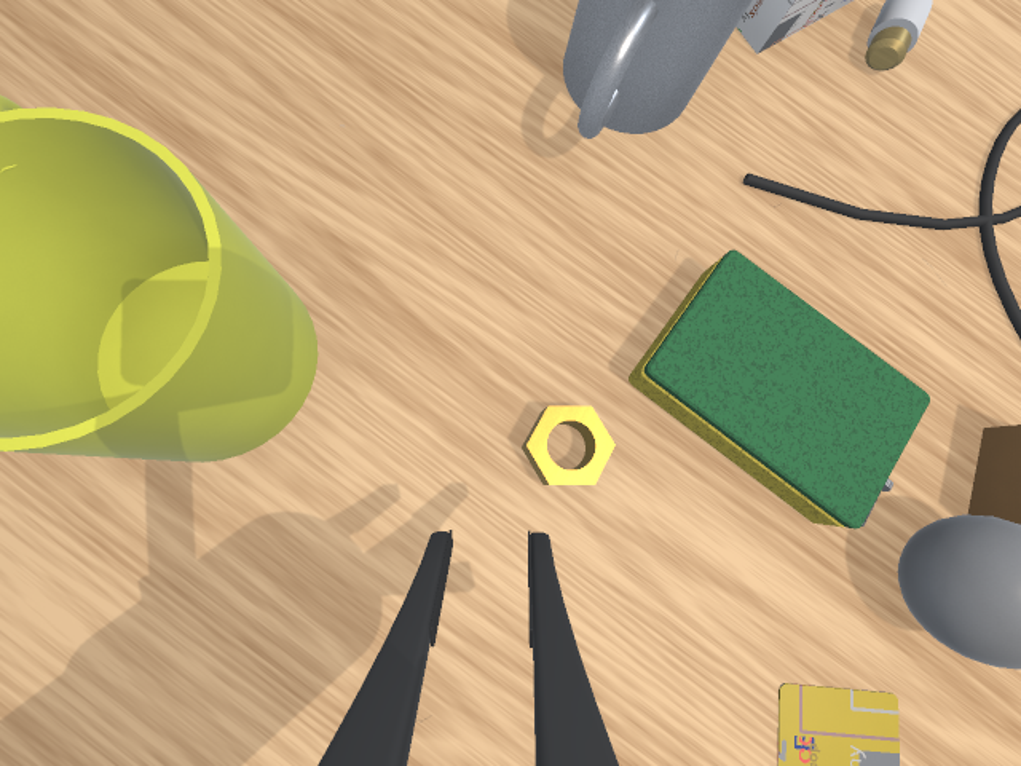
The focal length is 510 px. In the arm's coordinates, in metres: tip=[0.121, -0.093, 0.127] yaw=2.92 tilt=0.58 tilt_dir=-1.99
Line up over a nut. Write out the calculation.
Nut: at (589, 434)
Going straight down, the gripper lands at: (480, 521)
Gap right in the picture ≈ 0.045 m
Gap up in the picture ≈ 0.037 m
Picture right, in the arm's axes = (cos(yaw), sin(yaw)) = (cos(2.92), sin(2.92)) = (-0.976, 0.220)
Picture up, in the arm's axes = (-sin(yaw), cos(yaw)) = (-0.220, -0.976)
Move = gap right × picture right + gap up × picture up = 0.045 × (-0.976, 0.220) + 0.037 × (-0.220, -0.976) = (-0.052, -0.026) m
Goal = tip + move = (0.121, -0.093) + (-0.052, -0.026) = (0.069, -0.119) m
Length of the move = √((-0.052)² + (-0.026)²) = 0.058 m
Already lined up (within 0.02 m)? 0.058 ≥ 0.02, so no
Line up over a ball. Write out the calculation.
Ball: at (967, 586)
Going straight down, the gripper lands at: (480, 521)
Gap right in the picture ≈ 0.178 m
Gap up in the picture ≈ -0.020 m
Picture right, in the arm's axes = (cos(yaw), sin(yaw)) = (cos(2.92), sin(2.92)) = (-0.976, 0.220)
Picture up, in the arm's axes = (-sin(yaw), cos(yaw)) = (-0.220, -0.976)
Move = gap right × picture right + gap up × picture up = 0.178 × (-0.976, 0.220) + (-0.020) × (-0.220, -0.976) = (-0.169, 0.059) m
Goal = tip + move = (0.121, -0.093) + (-0.169, 0.059) = (-0.048, -0.034) m
Length of the move = √((-0.169)² + 0.059²) = 0.179 m
Already lined up (within 0.02 m)? 0.179 ≥ 0.02, so no
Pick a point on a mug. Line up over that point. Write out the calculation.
Mug: at (134, 302)
Going straight down, the gripper lands at: (480, 521)
Gap right in the picture ≈ -0.145 m
Gap up in the picture ≈ 0.090 m
Picture right, in the arm's axes = (cos(yaw), sin(yaw)) = (cos(2.92), sin(2.92)) = (-0.976, 0.220)
Picture up, in the arm's axes = (-sin(yaw), cos(yaw)) = (-0.220, -0.976)
Move = gap right × picture right + gap up × picture up = -0.145 × (-0.976, 0.220) + 0.090 × (-0.220, -0.976) = (0.122, -0.120) m
Goal = tip + move = (0.121, -0.093) + (0.122, -0.120) = (0.243, -0.213) m
Length of the move = √(0.122² + (-0.120)²) = 0.171 m
Already lined up (within 0.02 m)? 0.171 ≥ 0.02, so no
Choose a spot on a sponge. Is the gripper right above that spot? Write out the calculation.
Sponge: at (782, 391)
Going straight down, the gripper lands at: (480, 521)
Gap right in the picture ≈ 0.123 m
Gap up in the picture ≈ 0.053 m
Picture right, in the arm's axes = (cos(yaw), sin(yaw)) = (cos(2.92), sin(2.92)) = (-0.976, 0.220)
Picture up, in the arm's axes = (-sin(yaw), cos(yaw)) = (-0.220, -0.976)
Move = gap right × picture right + gap up × picture up = 0.123 × (-0.976, 0.220) + 0.053 × (-0.220, -0.976) = (-0.132, -0.025) m
Goal = tip + move = (0.121, -0.093) + (-0.132, -0.025) = (-0.011, -0.118) m
Length of the move = √((-0.132)² + (-0.025)²) = 0.134 m
Lined up (within 0.02 m)? 0.134 ≥ 0.02, so no
